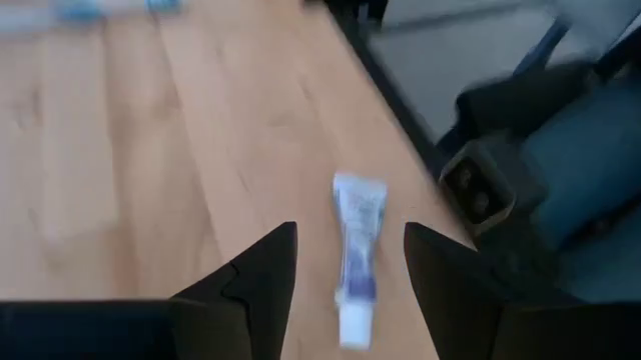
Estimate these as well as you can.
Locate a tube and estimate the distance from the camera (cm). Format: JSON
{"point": [358, 255], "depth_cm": 17.9}
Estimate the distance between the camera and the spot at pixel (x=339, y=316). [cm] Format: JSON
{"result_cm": 18.2}
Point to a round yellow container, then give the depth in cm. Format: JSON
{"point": null, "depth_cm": null}
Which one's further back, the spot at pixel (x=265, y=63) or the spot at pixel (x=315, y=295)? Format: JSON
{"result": "spot at pixel (x=265, y=63)"}
